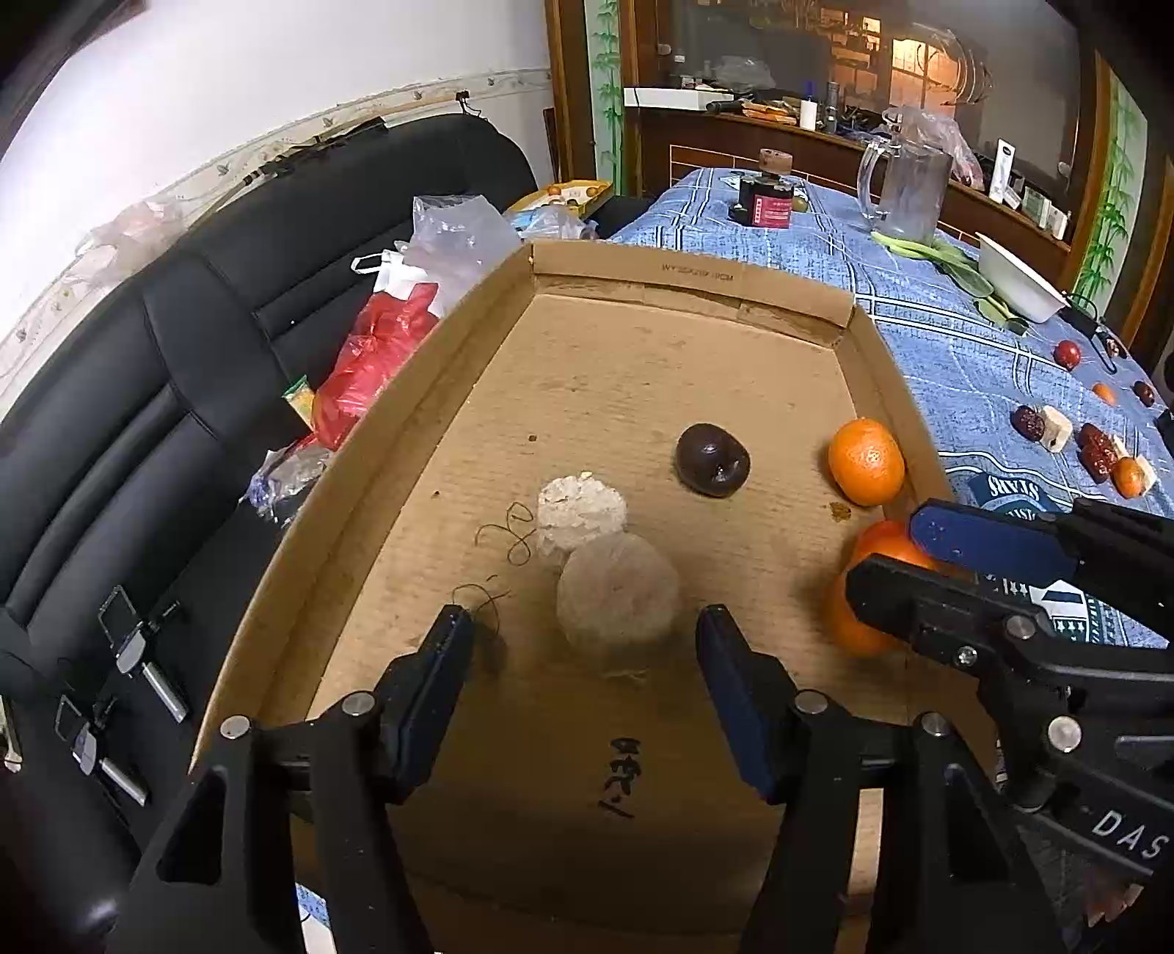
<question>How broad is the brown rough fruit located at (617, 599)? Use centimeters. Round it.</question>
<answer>I'd estimate 3 cm.</answer>
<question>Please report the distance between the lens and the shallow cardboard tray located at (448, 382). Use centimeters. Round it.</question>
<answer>It's about 18 cm away.</answer>
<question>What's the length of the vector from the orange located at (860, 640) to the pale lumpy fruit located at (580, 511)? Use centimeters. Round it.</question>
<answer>Best guess: 9 cm.</answer>
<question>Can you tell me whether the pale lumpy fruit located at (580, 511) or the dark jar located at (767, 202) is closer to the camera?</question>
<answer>The pale lumpy fruit is nearer the lens.</answer>
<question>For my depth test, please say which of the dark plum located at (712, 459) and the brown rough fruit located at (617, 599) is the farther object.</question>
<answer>Farther: the dark plum</answer>
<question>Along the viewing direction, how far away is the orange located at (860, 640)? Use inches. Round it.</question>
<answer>The camera is 4 in from the orange located at (860, 640).</answer>
